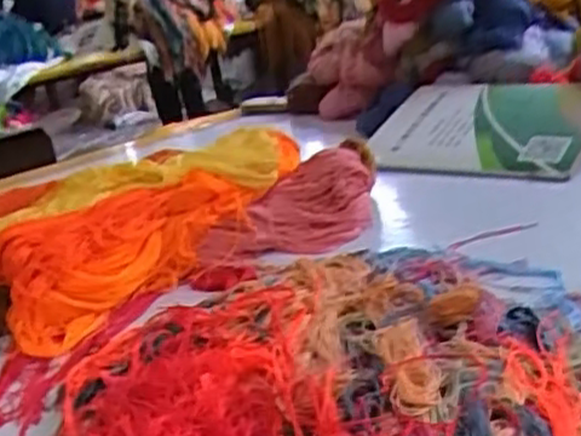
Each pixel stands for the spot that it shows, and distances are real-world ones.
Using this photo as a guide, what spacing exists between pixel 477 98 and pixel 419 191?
0.199m

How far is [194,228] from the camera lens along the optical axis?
0.872 metres

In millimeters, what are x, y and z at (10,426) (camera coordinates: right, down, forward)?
(-224, 167, 633)

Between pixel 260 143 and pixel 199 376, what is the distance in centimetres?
43.2

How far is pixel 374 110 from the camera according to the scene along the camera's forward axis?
1.279 m

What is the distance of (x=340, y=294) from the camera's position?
0.638 m

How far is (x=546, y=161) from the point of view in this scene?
1.010 m

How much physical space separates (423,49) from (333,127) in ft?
0.762

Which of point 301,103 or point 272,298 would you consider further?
point 301,103

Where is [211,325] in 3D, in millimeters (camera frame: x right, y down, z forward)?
(-66, 89, 657)

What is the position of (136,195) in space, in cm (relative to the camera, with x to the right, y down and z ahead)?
(-16.7, -2.4, 85.8)

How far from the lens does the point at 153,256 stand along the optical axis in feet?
2.725

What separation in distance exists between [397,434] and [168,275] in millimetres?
425

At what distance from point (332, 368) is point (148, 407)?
0.129m

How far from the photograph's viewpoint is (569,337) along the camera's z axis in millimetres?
600

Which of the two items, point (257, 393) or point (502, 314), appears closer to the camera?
point (257, 393)

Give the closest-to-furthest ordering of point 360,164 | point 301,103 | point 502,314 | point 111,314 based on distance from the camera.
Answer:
point 502,314 < point 111,314 < point 360,164 < point 301,103

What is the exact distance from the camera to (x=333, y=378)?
1.722 feet

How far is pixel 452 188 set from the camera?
1.015m

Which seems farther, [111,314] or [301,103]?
[301,103]

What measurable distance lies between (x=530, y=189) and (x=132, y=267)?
0.478m

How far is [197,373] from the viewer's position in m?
0.558

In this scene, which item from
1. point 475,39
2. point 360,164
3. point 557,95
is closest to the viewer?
point 360,164
